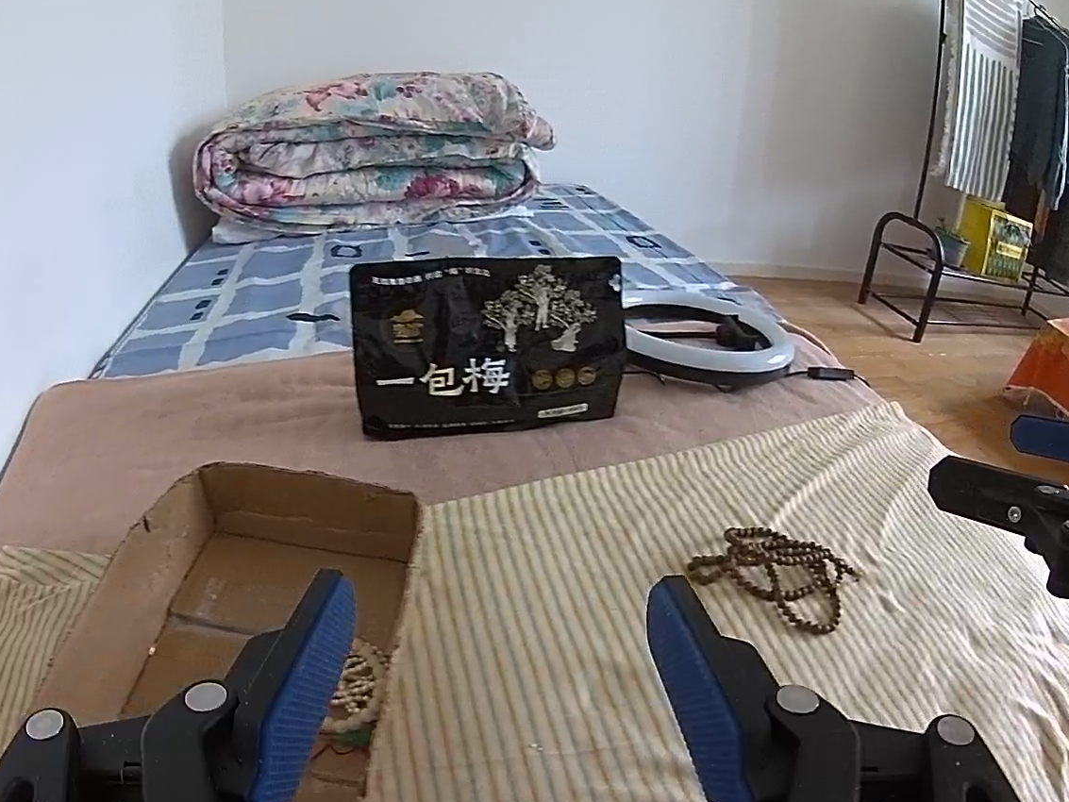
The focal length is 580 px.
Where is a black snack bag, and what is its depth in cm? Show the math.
Position in the image: (459, 343)
Edges: (354, 352), (624, 335)
Size in pixels = sqrt((624 - 354)**2 + (352 - 335)**2) = 271 px
Real size ~ 23.3 cm
Distance from the camera = focal length * real size / size in pixels = 580 * 23.3 / 271 = 49.9 cm
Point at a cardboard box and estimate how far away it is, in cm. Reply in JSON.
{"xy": [229, 548], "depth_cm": 36.9}
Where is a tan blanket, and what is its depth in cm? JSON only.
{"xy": [98, 450], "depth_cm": 46.5}
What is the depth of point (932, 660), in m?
0.30
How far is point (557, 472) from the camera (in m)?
0.47
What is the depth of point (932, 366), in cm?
143.0
